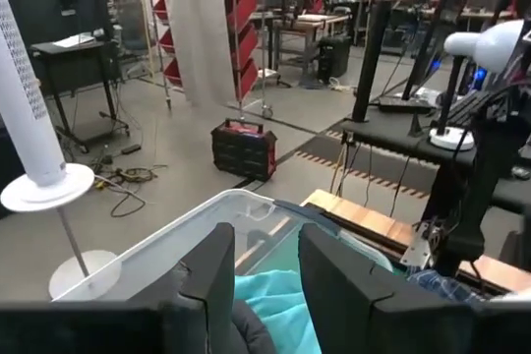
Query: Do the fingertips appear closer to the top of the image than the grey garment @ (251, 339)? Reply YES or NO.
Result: YES.
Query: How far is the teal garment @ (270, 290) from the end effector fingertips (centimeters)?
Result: 43.4 centimeters.
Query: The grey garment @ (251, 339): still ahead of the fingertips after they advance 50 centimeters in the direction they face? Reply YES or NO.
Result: NO.
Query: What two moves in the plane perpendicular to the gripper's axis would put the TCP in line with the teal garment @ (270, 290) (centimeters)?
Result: 4.2 centimeters right / 28.6 centimeters down.
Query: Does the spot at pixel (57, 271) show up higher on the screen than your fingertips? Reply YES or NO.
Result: NO.
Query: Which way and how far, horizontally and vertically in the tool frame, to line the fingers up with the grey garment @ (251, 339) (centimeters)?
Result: 0.7 centimeters right / 28.6 centimeters down.
